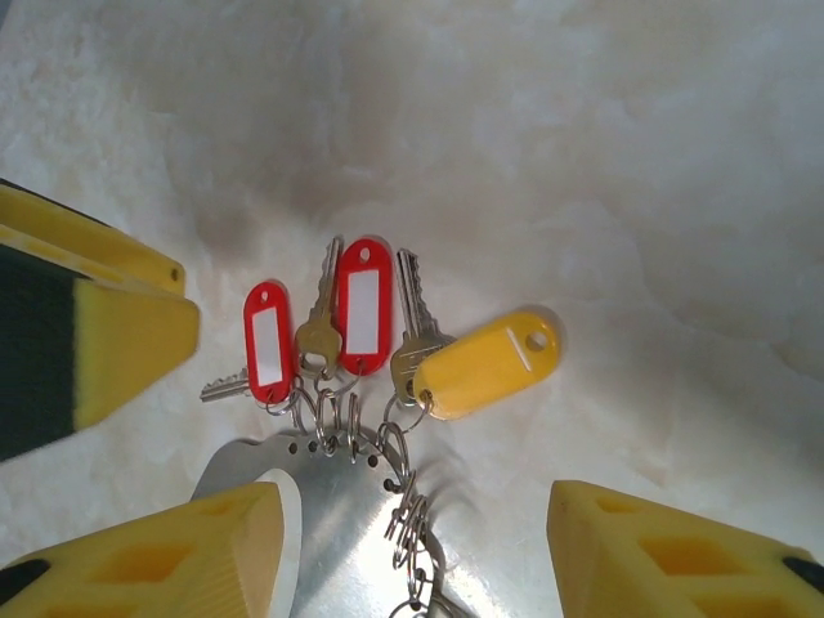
Does nudging the yellow-headed key seen at (513, 353) toward the left edge of the picture mean closing in on the brass key seen at (318, 340) sideways?
1) yes
2) no
Answer:
1
Interpolating halfway from the silver key seen at (236, 385) toward the yellow-headed key seen at (513, 353), is the new point to the right or left of where you started?
1) right
2) left
Answer:
1
Within the frame, could more equal-width items be lined up side by side to the right of the silver key seen at (236, 385) than to its left?
1) yes
2) no
Answer:
1
